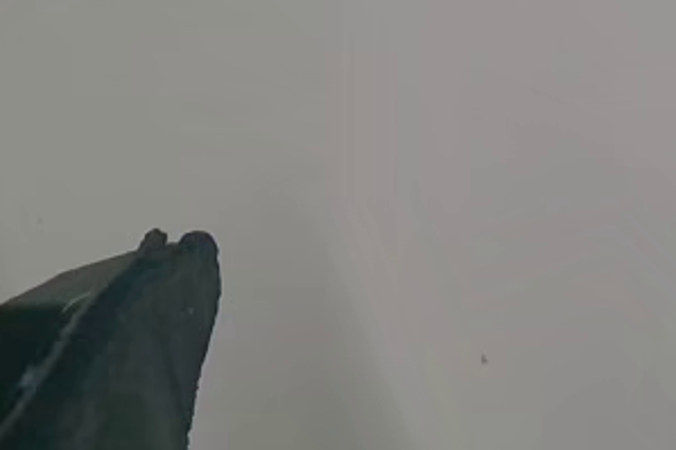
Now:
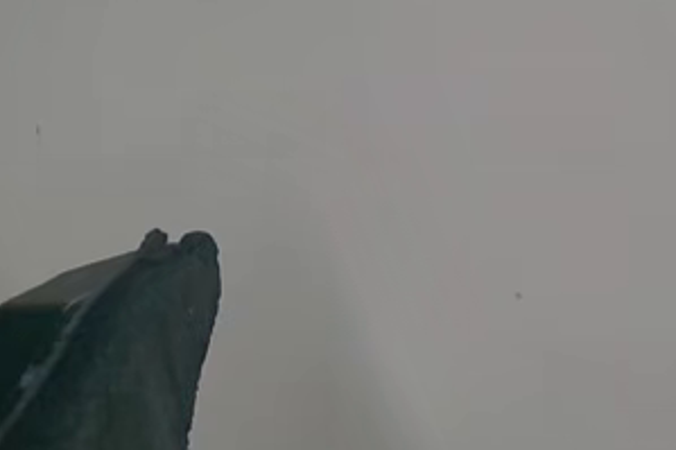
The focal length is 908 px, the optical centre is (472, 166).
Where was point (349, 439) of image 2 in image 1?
out of view
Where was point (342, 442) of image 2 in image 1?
out of view
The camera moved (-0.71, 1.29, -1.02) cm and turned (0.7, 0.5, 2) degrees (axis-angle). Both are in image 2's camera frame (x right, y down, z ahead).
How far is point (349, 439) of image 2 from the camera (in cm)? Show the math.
Match in image 1: out of view, so can't triangulate
Depth ≈ 15.1 cm
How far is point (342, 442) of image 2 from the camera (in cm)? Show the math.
Match in image 1: out of view, so can't triangulate
Depth ≈ 15.0 cm
